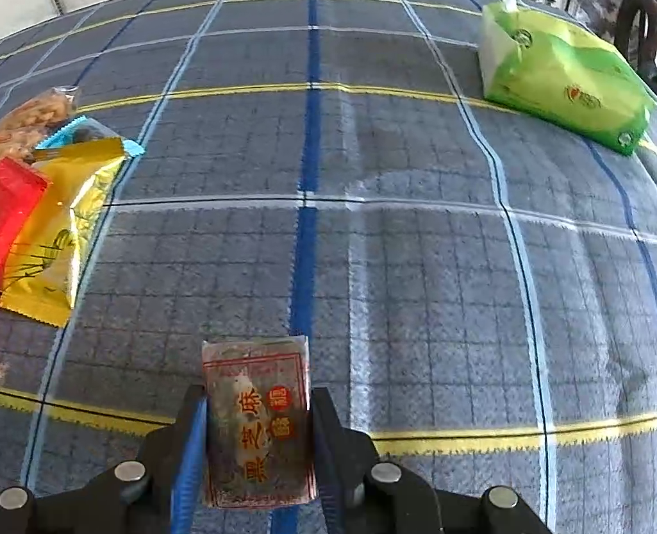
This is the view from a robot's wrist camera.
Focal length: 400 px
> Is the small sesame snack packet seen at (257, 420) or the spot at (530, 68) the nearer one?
The small sesame snack packet seen at (257, 420), it seems.
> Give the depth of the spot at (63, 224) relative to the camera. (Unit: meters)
It's about 0.154 meters away.
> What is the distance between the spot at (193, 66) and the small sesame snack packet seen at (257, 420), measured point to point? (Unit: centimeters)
Estimated: 27.5 centimeters.
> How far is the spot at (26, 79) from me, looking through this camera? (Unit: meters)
Roughly 0.293 meters from the viewpoint.
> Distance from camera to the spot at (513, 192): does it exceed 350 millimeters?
No
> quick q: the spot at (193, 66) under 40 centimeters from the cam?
Yes
